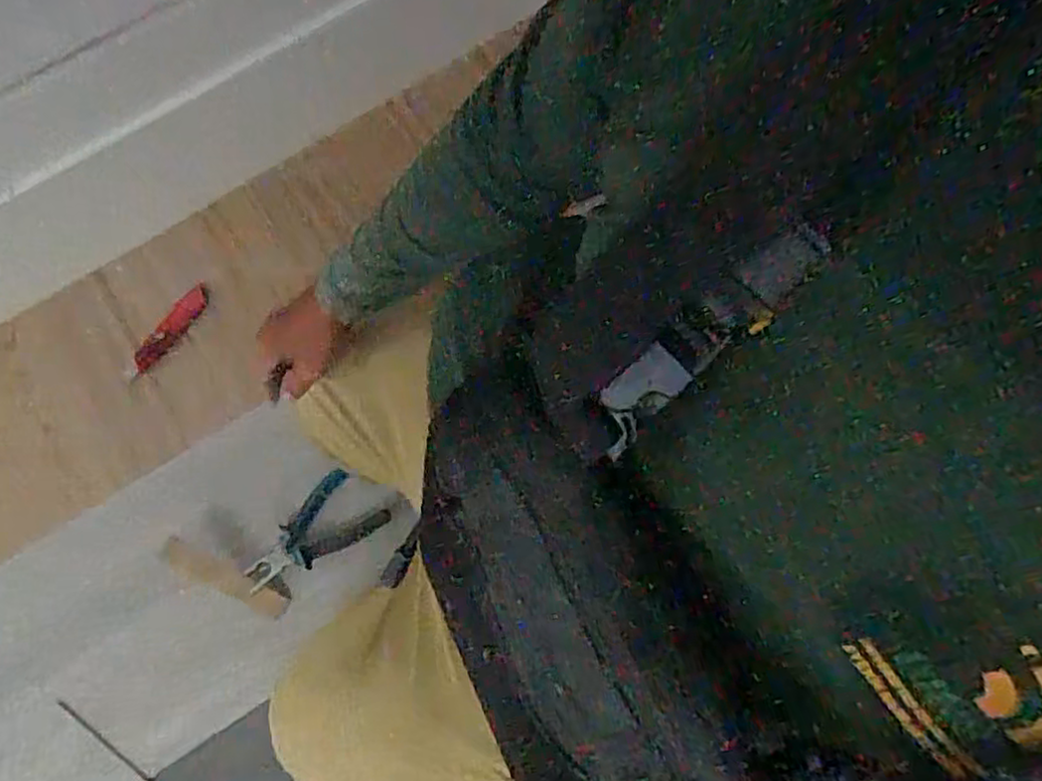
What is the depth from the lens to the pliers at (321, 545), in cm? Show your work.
Edges: (244, 577), (349, 472)
Actual span across the line of sight ≈ 17.4 cm
Apparent span = √((349 - 244)² + (577 - 472)²) = 148 px
Focal length ≈ 690 px
Depth = focal length × actual span / apparent span = 690 × 17.4 / 148 = 81.1 cm
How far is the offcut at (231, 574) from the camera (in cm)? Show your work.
Edges: (163, 547), (288, 607)
Actual span across the line of sight ≈ 15.9 cm
Apparent span = √((288 - 163)² + (607 - 547)²) = 139 px
Depth = focal length × actual span / apparent span = 690 × 15.9 / 139 = 78.9 cm
